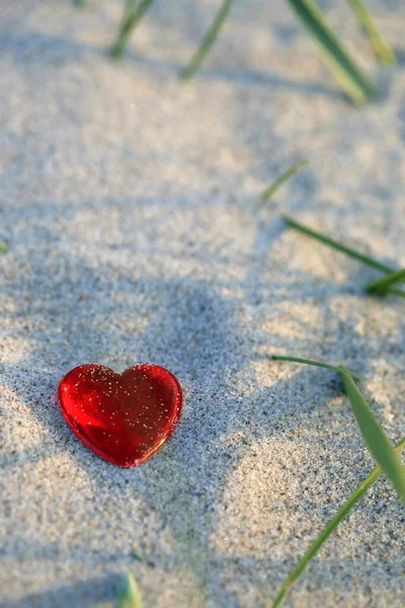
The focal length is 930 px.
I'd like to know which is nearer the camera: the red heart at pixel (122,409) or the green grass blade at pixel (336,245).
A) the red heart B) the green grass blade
A) the red heart
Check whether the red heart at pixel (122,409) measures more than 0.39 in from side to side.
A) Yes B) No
A) Yes
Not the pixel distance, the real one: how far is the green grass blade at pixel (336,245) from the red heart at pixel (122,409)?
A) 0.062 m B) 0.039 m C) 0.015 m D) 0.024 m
A) 0.062 m
